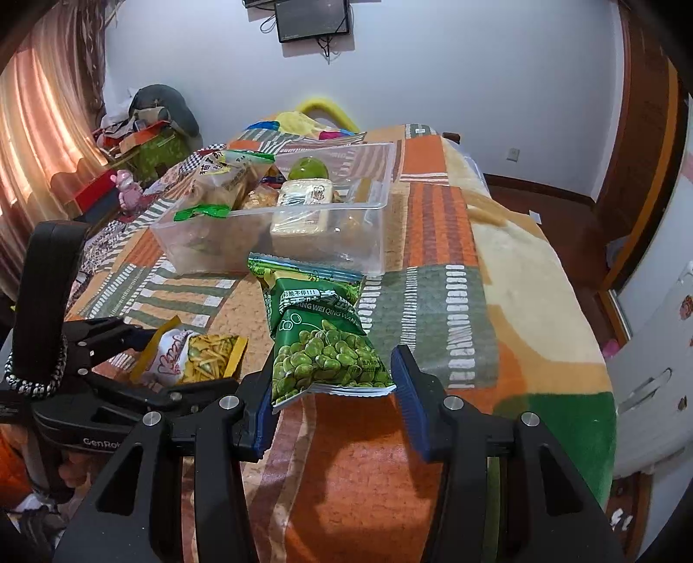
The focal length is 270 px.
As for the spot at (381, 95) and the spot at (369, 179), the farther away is the spot at (381, 95).
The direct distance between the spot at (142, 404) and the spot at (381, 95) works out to 166 cm.
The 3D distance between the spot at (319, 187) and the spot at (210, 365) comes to 19 cm.
